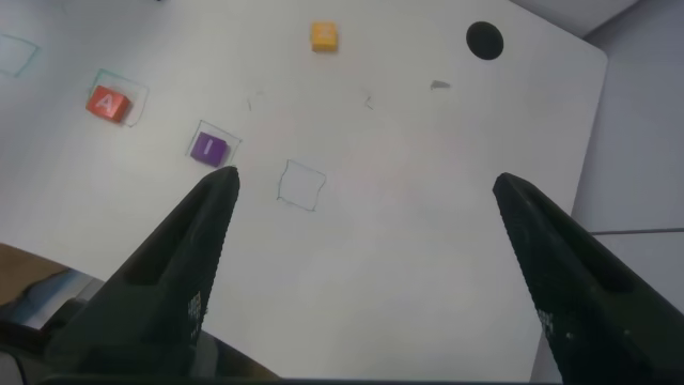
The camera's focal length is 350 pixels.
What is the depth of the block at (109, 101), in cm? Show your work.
Actual size ~ 3.1 cm
Endpoints: (102, 117), (115, 91)
Size in the image = sqrt((115 - 102)**2 + (117 - 91)**2) = 29 px
Distance = focal length * actual size / size in the image = 350 * 3.1 / 29 = 37.4 cm
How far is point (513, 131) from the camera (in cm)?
48.1
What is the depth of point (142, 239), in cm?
37.6
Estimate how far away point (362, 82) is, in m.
0.448
